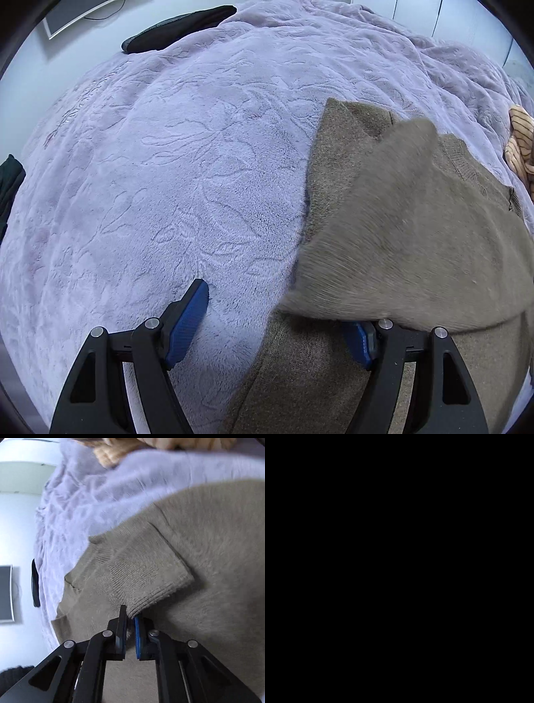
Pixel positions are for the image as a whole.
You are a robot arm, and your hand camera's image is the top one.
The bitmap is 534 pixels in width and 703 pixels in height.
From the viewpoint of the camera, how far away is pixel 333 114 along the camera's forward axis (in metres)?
0.157

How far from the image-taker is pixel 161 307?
10.4 cm

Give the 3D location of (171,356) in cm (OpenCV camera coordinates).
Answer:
(-3.7, 5.2, 6.2)

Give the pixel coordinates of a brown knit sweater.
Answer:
[417, 213]

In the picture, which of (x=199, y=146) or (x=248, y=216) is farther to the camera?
(x=199, y=146)

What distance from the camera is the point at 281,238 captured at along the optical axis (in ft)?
0.396

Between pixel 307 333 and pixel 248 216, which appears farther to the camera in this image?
pixel 248 216

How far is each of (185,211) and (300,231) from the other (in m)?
0.075

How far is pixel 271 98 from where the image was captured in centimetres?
17.3

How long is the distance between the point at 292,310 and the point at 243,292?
2.9 centimetres

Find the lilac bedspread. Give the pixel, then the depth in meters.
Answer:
[166, 166], 0.145 meters

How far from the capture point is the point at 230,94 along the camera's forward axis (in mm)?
179

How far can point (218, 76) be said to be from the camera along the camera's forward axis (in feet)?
0.647

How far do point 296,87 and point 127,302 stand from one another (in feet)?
0.795

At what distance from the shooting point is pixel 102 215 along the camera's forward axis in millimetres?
130

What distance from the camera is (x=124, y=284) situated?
0.108m

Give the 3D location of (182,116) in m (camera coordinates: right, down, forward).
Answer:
(-0.081, -0.106, 0.170)

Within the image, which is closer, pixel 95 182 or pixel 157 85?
pixel 95 182

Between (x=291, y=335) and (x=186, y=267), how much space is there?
72 mm
